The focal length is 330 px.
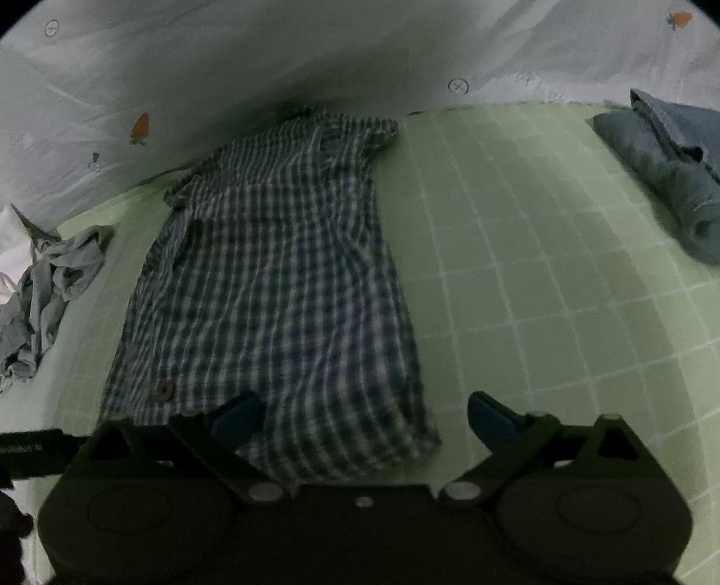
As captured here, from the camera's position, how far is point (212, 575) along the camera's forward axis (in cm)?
3.3

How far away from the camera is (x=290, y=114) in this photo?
395mm

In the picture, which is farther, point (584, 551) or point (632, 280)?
point (632, 280)

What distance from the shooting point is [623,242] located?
0.652 ft

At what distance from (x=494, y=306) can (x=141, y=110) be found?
48.4cm

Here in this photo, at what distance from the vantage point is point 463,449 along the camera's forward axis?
15.9 centimetres

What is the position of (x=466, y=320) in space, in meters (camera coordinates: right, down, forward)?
(0.062, 0.004, 0.201)

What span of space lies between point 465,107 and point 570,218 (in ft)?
0.797

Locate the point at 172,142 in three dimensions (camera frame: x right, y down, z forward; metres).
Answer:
(-0.284, -0.250, 0.387)

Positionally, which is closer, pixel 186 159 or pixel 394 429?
pixel 394 429

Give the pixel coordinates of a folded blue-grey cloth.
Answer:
(666, 176)

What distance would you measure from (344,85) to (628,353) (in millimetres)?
421

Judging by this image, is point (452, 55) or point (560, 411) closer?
point (560, 411)

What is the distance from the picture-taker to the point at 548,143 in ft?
0.937

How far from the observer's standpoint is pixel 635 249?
0.192m

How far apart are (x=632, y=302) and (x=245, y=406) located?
0.764 ft

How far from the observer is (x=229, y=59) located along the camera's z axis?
0.289 meters

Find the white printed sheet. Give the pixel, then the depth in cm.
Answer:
[225,68], 29.9 cm

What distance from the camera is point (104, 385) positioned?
25.7 cm
